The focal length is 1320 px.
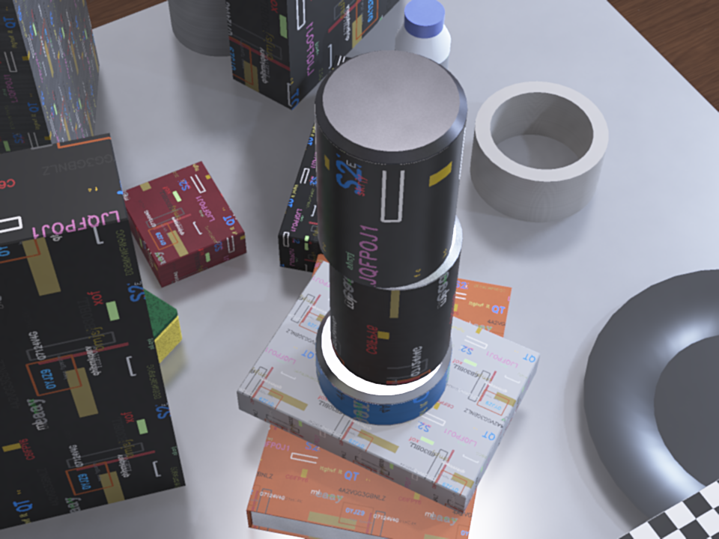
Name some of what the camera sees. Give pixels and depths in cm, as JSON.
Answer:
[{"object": "box", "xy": [183, 224], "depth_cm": 94.0}]

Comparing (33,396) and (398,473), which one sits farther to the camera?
(398,473)

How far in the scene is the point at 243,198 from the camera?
989 millimetres

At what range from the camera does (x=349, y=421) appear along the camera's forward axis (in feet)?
2.69

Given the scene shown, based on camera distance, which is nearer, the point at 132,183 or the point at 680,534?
the point at 680,534

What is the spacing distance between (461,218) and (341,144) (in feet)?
1.21

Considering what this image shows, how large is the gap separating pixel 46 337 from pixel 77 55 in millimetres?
342

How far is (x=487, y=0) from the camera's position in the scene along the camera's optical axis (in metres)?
1.12

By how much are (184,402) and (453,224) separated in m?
0.28

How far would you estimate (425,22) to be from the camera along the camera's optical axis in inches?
38.17

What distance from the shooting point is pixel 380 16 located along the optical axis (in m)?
1.10

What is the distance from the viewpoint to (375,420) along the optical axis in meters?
0.81

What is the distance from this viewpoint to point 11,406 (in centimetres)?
72.1

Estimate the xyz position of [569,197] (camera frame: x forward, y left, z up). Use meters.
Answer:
(0.960, -0.153, 0.053)

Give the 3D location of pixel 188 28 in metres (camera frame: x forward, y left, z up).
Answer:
(1.058, 0.137, 0.194)

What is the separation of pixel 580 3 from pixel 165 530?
1.881ft

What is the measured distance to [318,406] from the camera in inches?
32.55

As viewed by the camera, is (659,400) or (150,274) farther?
(150,274)
